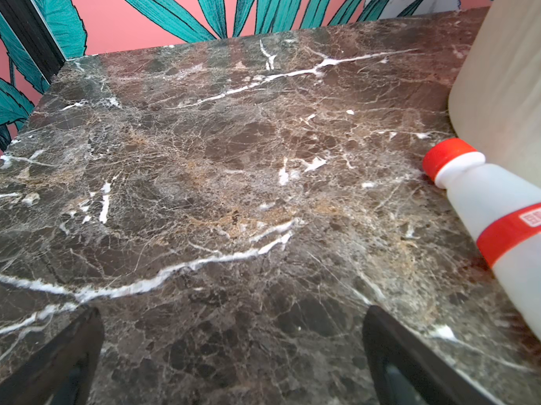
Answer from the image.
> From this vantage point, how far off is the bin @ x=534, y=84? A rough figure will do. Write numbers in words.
Sixteen centimetres
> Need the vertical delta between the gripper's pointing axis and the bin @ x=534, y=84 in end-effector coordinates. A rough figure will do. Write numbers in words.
Six centimetres up
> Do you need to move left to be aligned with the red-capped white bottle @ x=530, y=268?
No
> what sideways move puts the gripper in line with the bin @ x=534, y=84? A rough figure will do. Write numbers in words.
Eighteen centimetres right
